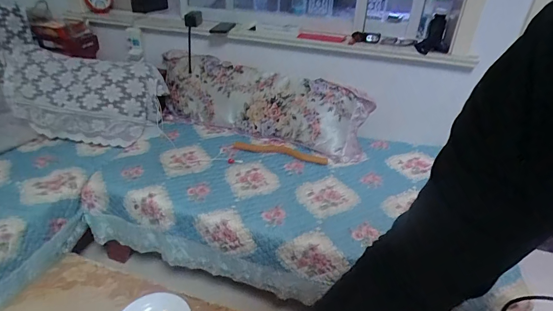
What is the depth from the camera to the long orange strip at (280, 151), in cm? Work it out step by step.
Edge pixels: (234, 143), (328, 159)
Actual size across the line of sight ≈ 38.3 cm
Size in the image = sqrt((328 - 234)^2 + (159 - 143)^2) = 95 px
Focal length ≈ 340 px
Distance = focal length * actual size / size in the image = 340 * 38.3 / 95 = 137.1 cm
